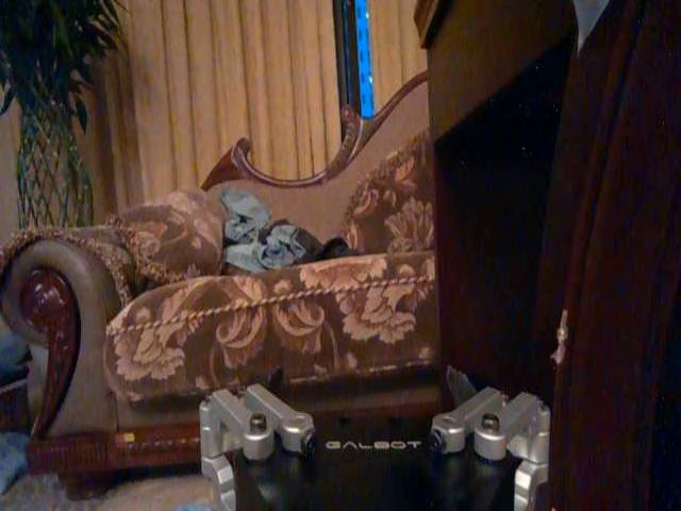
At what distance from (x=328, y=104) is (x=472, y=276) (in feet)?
6.237

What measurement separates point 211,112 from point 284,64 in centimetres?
55.4

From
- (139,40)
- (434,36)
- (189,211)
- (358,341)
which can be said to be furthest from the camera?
(139,40)

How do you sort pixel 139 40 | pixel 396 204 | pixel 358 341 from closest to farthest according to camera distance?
pixel 358 341
pixel 396 204
pixel 139 40

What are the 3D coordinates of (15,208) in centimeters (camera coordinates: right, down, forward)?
(-203.0, -25.8, 211.2)

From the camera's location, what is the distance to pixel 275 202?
177.5 cm

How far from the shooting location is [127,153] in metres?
2.350

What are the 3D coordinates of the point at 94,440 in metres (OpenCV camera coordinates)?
(-0.733, 0.386, 1.001)

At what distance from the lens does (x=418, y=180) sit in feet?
4.885

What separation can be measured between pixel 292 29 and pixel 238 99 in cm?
49.0

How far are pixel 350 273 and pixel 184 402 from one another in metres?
0.556

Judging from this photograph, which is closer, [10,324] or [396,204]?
[10,324]

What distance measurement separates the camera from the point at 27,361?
1.439m

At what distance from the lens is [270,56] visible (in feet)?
7.416

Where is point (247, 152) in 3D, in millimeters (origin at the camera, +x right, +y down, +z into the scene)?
(-524, -447, 1854)

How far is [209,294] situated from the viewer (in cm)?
92.8

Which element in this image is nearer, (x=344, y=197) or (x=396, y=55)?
(x=344, y=197)

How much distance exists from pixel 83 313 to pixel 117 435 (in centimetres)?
28.3

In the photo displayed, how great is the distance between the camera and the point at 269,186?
1792mm

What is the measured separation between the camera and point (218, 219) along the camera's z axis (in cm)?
144.0

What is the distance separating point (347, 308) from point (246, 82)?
184.4 centimetres

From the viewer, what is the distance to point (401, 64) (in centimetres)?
227.0
